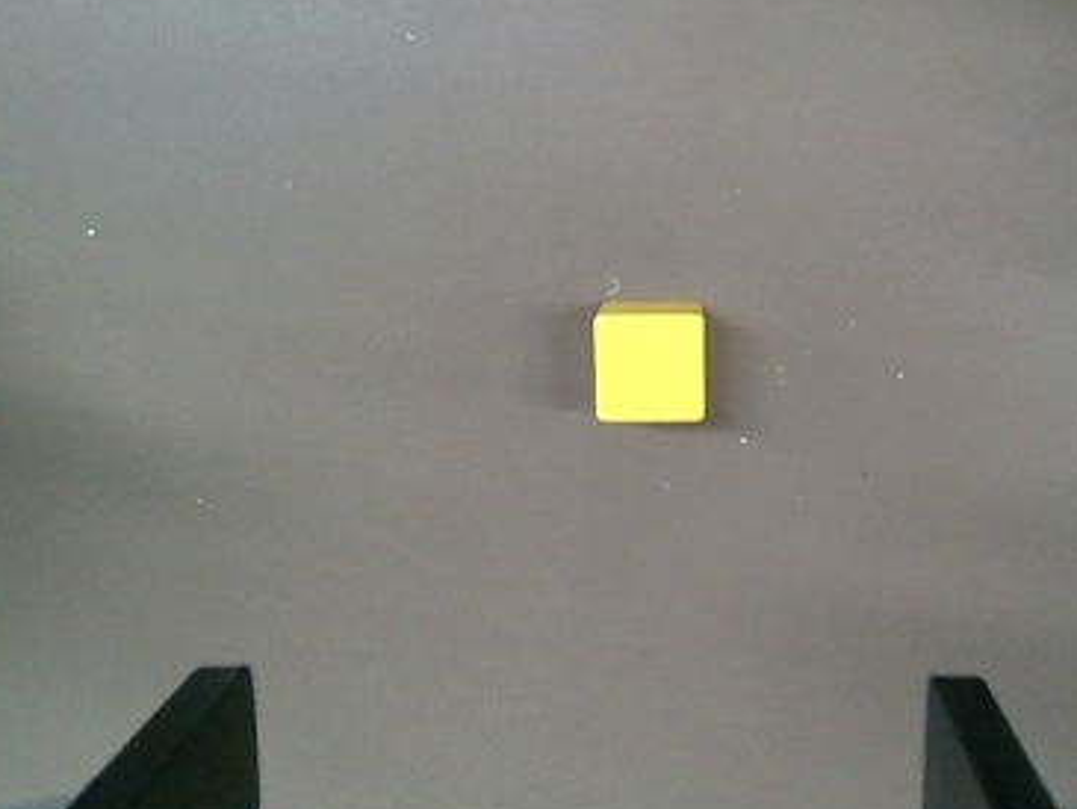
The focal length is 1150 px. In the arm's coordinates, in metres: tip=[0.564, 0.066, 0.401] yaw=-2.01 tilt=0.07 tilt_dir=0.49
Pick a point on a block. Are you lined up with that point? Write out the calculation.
Block: at (650, 364)
Spot straight below the gripper: (690, 362)
Gap right in the image ≈ -0.018 m
Gap up in the image ≈ -0.001 m
Image right, in the arm's axes = (cos(yaw), sin(yaw)) = (cos(-2.01), sin(-2.01)) = (-0.425, -0.905)
Image up, in the arm's axes = (-sin(yaw), cos(yaw)) = (0.905, -0.425)
Move = gap right × image right + gap up × image up = -0.018 × (-0.425, -0.905) + (-0.001) × (0.905, -0.425) = (0.007, 0.017) m
Target = tip + move = (0.564, 0.066) + (0.007, 0.017) = (0.571, 0.083) m
Length of the move = √(0.007² + 0.017²) = 0.018 m
Lined up (within 0.02 m)? 0.018 < 0.02, so yes
